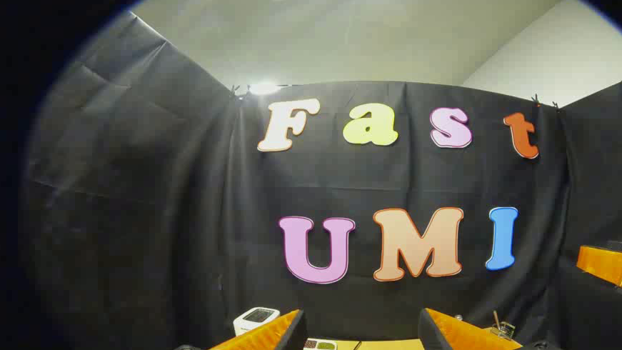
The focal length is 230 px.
what is distance between the point at x=198, y=326 and the point at x=178, y=238
I need it in millimetres. Answer in JSON.
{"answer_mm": 426}
From where the camera sits, does the point at x=207, y=153 lie nearer than the point at x=198, y=326? Answer in JSON.
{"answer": false}
Give me the range from the camera to the point at x=461, y=155. I need it in millimetres. Answer in JSON.
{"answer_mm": 752}
the camera and the point at x=268, y=260 more than 400 mm apart? Answer in JSON.
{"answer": true}
